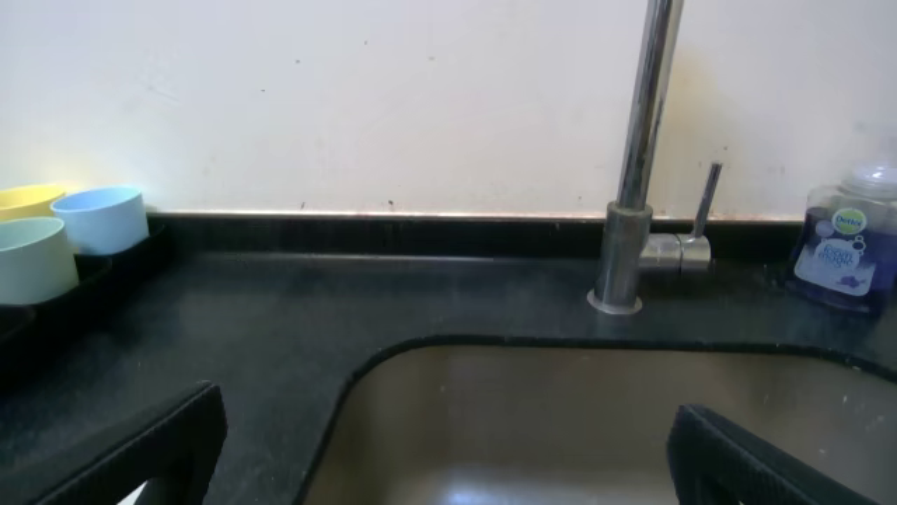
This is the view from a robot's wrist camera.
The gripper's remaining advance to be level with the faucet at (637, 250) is 27 centimeters.
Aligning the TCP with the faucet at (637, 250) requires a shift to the right.
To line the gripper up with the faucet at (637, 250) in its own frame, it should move 15 centimeters to the right and 10 centimeters down.
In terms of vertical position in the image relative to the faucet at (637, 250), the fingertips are further down.
